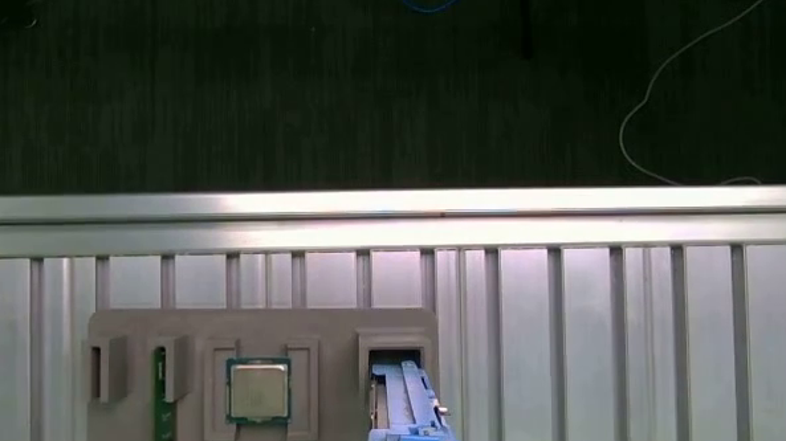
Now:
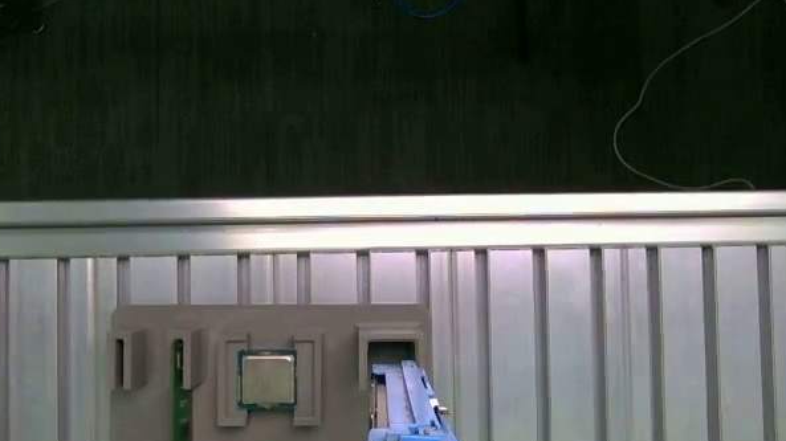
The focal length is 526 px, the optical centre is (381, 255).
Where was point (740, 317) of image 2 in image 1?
[772, 321]
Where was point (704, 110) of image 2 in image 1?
[712, 107]
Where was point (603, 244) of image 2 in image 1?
[624, 242]
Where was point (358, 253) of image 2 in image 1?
[358, 252]
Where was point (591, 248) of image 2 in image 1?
[611, 247]
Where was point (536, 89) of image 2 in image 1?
[540, 85]
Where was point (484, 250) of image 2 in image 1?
[495, 250]
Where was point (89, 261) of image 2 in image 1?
[65, 261]
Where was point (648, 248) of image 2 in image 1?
[673, 247]
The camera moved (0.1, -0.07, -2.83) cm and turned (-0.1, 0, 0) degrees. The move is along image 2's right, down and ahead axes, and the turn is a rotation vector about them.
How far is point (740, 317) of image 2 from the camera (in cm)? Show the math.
Same point in image 1: (772, 321)
Lens distortion: small
With the camera's turn undone = (772, 321) rotated by (0.1, 0, 0) degrees = (772, 320)
Disparity in x = 772 − 740 = 32 px
Pixels from centre = 772 − 381 = 391 px
Depth = (focal length × move right − pixels from centre × move ahead) ÷ disparity = (526 × 0.1 − 391 × (-2.83)) ÷ 32 = (52.6 − (-1106.53)) ÷ 32 = 1159.13 ÷ 32 = 36.2 cm
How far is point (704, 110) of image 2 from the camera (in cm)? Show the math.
Same point in image 1: (712, 107)
Lens distortion: small
With the camera's turn undone = (712, 107) rotated by (0.1, 0, 0) degrees = (712, 106)
Disparity in x = 712 − 704 = 8 px, too small to triangulate
Depth by eye ≈ 121.7 cm
